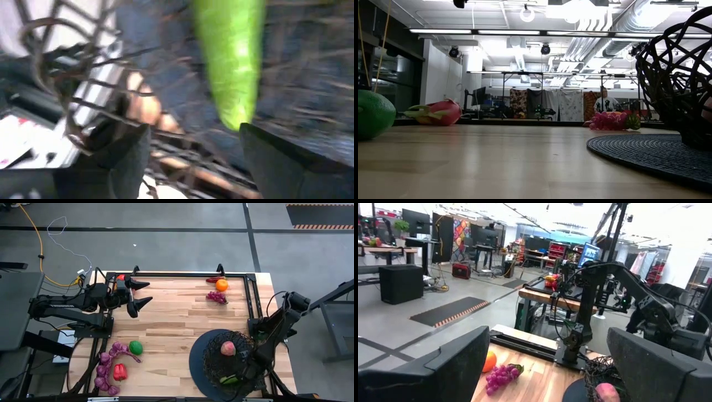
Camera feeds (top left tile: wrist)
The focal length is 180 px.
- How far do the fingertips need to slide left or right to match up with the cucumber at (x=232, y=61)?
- Right: 2.9 centimetres
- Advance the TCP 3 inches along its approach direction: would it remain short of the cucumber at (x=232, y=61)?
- No
